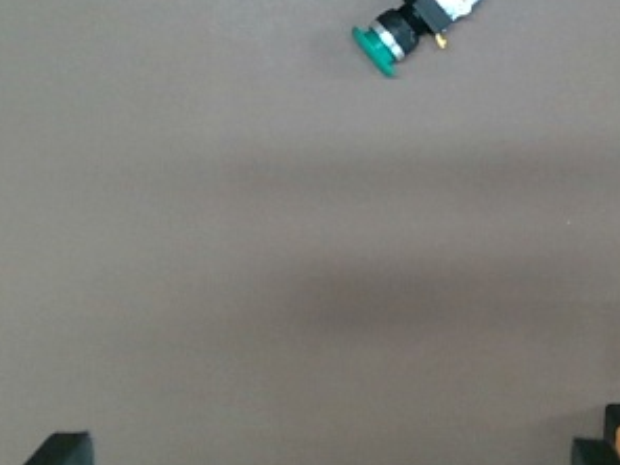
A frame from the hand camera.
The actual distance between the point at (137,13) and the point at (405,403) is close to 31.5 cm.
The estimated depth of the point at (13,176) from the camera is 55.1 cm.
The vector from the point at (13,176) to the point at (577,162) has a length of 36.9 cm.
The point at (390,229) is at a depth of 53.7 cm.
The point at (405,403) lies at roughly 56.8 cm from the camera.
